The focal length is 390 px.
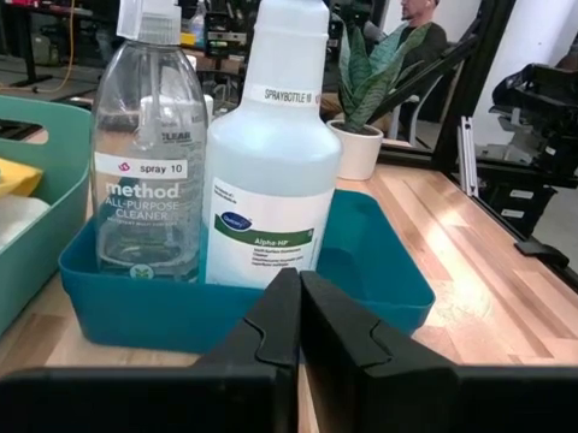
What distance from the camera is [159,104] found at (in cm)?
22.7

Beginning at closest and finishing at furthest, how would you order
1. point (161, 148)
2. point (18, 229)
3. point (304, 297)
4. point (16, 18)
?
point (304, 297), point (161, 148), point (18, 229), point (16, 18)

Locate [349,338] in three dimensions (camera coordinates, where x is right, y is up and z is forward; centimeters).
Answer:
(1.0, -2.1, 6.6)

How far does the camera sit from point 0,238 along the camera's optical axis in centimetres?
28.7

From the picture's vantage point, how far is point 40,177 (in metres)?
0.365

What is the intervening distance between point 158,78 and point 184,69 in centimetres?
2.0

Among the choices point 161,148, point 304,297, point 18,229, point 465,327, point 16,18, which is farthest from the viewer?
point 16,18

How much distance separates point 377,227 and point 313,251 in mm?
145

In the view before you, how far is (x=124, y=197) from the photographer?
24.2 cm

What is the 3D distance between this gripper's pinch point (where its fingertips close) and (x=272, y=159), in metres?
0.118

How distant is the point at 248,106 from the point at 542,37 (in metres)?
4.134

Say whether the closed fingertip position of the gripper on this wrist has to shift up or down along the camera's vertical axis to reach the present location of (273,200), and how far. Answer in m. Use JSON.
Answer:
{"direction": "up", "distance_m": 0.030}

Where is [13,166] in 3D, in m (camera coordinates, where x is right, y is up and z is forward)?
(-0.258, 0.047, 0.349)

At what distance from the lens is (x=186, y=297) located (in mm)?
243

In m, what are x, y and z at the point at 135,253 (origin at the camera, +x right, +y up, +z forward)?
(-0.106, -0.025, 0.264)

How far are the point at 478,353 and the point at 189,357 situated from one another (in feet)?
0.779

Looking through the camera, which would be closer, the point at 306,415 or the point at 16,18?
the point at 306,415

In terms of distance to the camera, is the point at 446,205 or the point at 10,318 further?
the point at 446,205

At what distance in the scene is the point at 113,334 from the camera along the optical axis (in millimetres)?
263

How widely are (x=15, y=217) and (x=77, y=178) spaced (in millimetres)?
72

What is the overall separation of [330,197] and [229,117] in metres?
0.081

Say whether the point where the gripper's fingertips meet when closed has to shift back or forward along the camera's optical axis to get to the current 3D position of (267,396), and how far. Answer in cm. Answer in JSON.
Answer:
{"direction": "back", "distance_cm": 7.5}

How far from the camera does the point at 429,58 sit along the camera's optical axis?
25.92 inches

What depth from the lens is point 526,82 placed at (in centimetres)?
69.5

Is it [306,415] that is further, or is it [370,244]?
[370,244]

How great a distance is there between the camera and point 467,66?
69.1cm

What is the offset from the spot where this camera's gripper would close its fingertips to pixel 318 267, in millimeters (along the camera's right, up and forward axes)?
(26, -33, 296)
